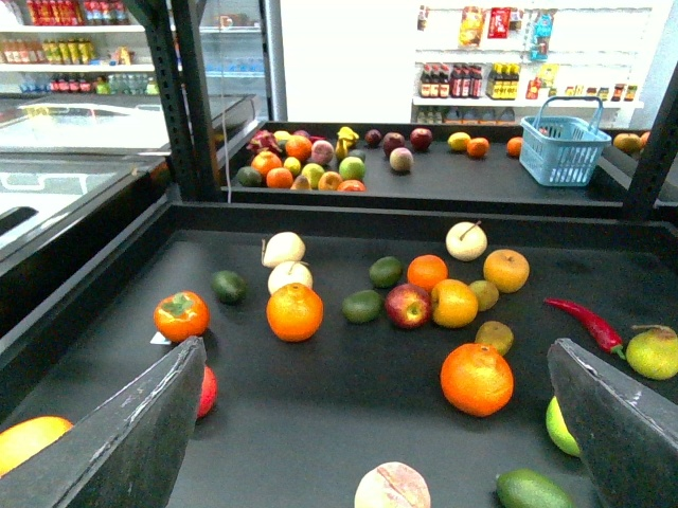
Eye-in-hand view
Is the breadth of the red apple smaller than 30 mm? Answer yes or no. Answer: no
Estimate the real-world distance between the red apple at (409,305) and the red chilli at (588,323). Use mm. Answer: About 326 mm apart.
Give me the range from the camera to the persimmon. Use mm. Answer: It's about 705 mm away.
